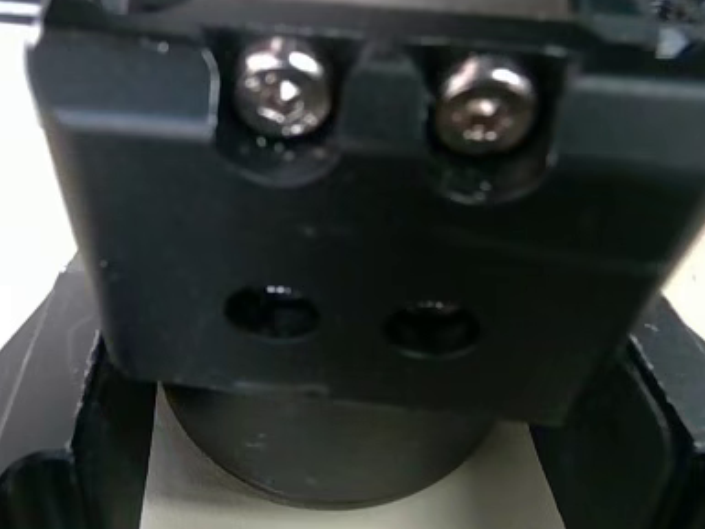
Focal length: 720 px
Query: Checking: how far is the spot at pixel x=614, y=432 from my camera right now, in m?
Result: Around 0.071 m
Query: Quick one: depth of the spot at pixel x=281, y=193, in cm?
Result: Around 4.7 cm
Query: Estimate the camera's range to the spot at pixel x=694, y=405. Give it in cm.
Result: Around 6.6 cm
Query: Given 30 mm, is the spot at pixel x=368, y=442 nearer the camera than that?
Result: No
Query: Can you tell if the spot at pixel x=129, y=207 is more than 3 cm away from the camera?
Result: Yes
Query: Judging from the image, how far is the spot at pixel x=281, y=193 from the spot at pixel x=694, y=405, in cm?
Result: Around 4.2 cm
